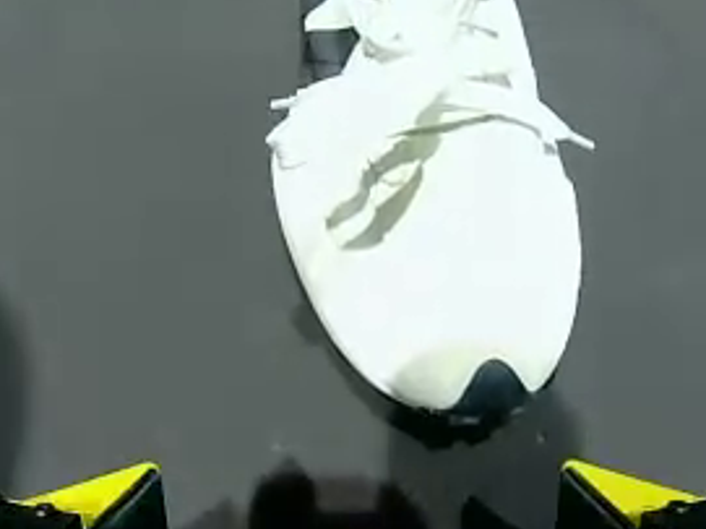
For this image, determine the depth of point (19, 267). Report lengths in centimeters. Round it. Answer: 24 cm
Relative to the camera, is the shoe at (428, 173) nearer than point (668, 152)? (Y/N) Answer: Y
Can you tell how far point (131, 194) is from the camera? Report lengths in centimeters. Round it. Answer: 25 cm
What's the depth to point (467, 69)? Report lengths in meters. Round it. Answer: 0.16 m
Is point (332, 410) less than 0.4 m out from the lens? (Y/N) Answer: Y
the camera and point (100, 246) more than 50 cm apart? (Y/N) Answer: N
